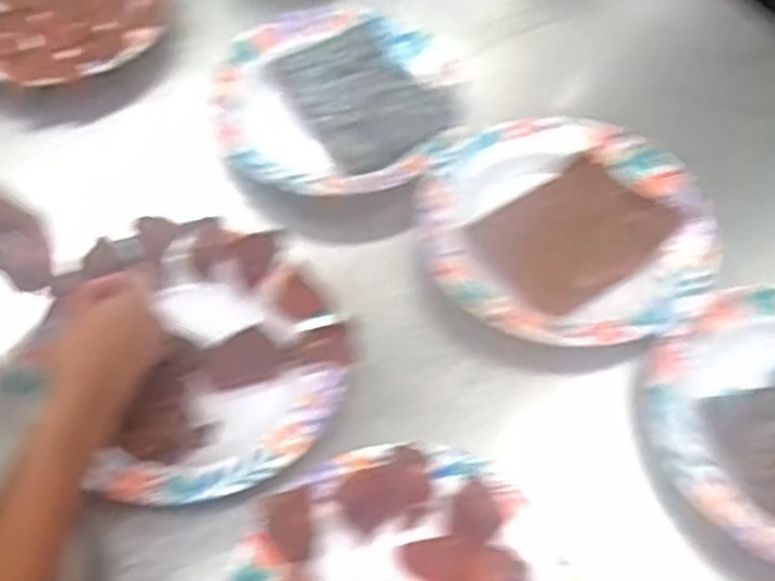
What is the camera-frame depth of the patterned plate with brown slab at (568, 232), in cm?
69.0
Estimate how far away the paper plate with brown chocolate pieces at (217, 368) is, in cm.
61.9
